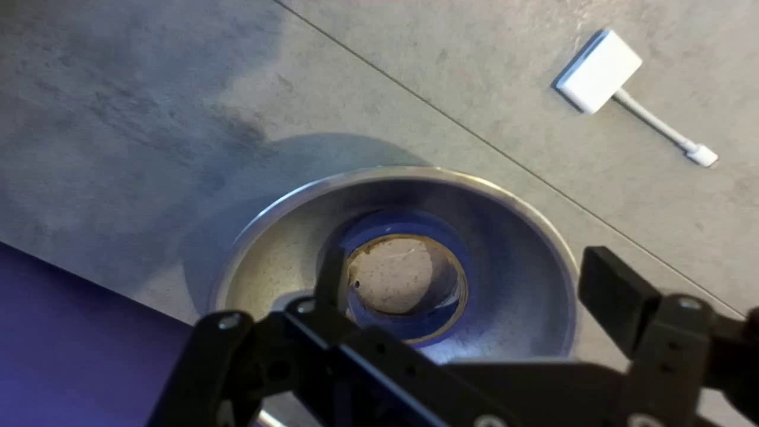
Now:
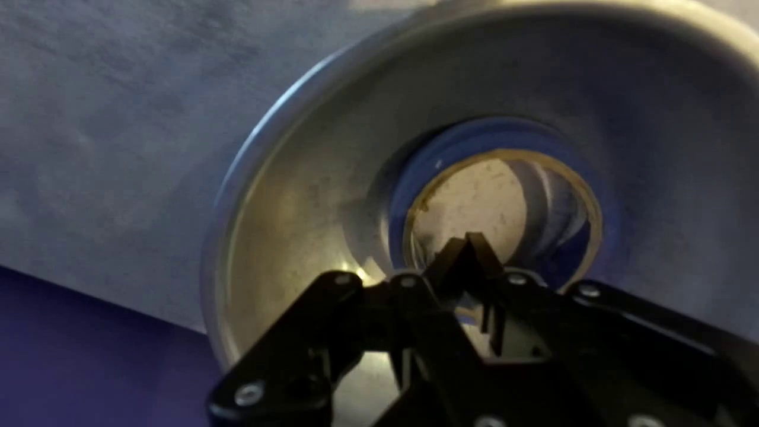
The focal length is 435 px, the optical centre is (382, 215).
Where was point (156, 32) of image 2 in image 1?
[214, 137]
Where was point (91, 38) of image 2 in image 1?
[171, 137]
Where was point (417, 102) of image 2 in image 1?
[379, 195]
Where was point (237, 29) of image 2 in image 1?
[266, 140]
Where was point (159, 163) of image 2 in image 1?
[203, 216]
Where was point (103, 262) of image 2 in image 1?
[153, 278]
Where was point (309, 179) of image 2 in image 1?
[304, 238]
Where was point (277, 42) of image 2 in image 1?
[292, 149]
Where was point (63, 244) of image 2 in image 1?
[128, 264]
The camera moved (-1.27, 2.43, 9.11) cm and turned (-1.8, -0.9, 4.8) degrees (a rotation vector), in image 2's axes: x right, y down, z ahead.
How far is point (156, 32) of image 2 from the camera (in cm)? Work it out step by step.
In image 1: (214, 137)
Lens distortion: small
With the camera's turn undone = (214, 137) rotated by (1.8, 0.9, -4.8) degrees = (214, 137)
Disparity in y = 137 − 32 = 105 px
Pixels from centre = 137 − 215 = -78 px
Depth = (focal length × move down − pixels from centre × move ahead) ÷ disparity = (435 × 2.43 − (-78) × 9.11) ÷ 105 = (1057.05 − (-710.58)) ÷ 105 = 1767.63 ÷ 105 = 16.8 cm
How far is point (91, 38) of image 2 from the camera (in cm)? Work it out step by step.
In image 1: (171, 137)
Lens distortion: small
With the camera's turn undone = (171, 137) rotated by (1.8, 0.9, -4.8) degrees = (172, 141)
Disparity in y = 141 − 38 = 103 px
Pixels from centre = 141 − 215 = -74 px
Depth = (focal length × move down − pixels from centre × move ahead) ÷ disparity = (435 × 2.43 − (-74) × 9.11) ÷ 103 = (1057.05 − (-674.14)) ÷ 103 = 1731.19 ÷ 103 = 16.8 cm
